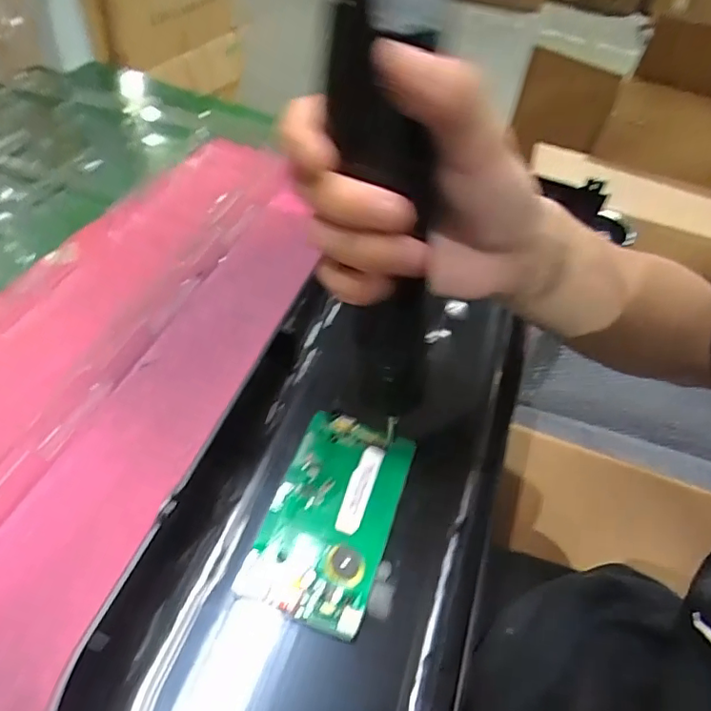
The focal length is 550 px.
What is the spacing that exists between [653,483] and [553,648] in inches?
10.39

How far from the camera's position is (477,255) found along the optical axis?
24.1cm

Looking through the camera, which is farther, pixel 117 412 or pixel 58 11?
pixel 58 11

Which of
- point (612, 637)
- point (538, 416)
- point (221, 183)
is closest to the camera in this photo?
point (612, 637)

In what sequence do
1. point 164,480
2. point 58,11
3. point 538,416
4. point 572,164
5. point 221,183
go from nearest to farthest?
1. point 164,480
2. point 221,183
3. point 58,11
4. point 538,416
5. point 572,164

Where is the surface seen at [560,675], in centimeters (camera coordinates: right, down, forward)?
(15.0, 23.3, 40.0)

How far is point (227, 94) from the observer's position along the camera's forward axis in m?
2.048

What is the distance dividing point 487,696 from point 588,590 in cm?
12.4

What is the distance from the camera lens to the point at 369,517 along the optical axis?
0.281m

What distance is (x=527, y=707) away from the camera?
1.276 feet

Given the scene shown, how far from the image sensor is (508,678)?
0.405m

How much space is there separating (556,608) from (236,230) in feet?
1.283

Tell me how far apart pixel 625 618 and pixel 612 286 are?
0.283 meters

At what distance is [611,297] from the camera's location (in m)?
0.295

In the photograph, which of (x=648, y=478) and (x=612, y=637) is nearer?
(x=612, y=637)

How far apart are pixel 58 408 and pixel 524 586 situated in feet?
1.286

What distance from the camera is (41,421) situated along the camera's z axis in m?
0.297

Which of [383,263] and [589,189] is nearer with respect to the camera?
[383,263]

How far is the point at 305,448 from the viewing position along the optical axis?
0.302 meters

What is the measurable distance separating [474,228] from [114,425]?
0.222 metres

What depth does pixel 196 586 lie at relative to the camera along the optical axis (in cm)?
25.5

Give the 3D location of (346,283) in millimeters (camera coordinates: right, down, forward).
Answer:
(-4, -29, 222)

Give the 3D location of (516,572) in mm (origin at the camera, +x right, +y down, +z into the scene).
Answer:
(143, 193, 487)
